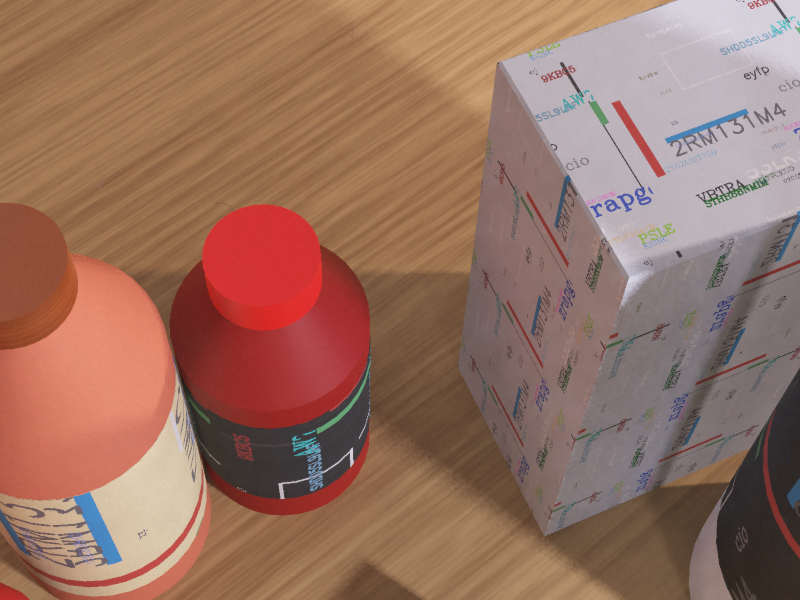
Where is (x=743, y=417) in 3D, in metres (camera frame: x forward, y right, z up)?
(0.431, 0.104, -0.035)

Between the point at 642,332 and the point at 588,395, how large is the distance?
0.098 ft

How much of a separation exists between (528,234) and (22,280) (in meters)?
0.12

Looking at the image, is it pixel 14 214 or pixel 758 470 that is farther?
pixel 758 470

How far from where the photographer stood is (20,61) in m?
0.54

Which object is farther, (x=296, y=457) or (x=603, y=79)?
(x=296, y=457)

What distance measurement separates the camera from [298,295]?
0.36 meters

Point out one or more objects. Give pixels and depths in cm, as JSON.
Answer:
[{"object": "bottle", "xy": [274, 362], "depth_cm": 37.4}]

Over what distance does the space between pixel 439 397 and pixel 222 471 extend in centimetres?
8.0

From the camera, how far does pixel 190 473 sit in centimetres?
40.4

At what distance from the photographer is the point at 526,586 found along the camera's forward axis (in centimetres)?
44.3

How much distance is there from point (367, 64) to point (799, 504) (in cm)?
26.5

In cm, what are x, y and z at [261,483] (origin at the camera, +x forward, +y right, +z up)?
(42.8, -4.1, -5.5)

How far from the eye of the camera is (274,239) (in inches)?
14.37

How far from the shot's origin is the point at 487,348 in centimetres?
43.3

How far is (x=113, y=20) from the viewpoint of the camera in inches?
21.46

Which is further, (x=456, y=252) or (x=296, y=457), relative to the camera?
(x=456, y=252)

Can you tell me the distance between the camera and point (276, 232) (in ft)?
1.20
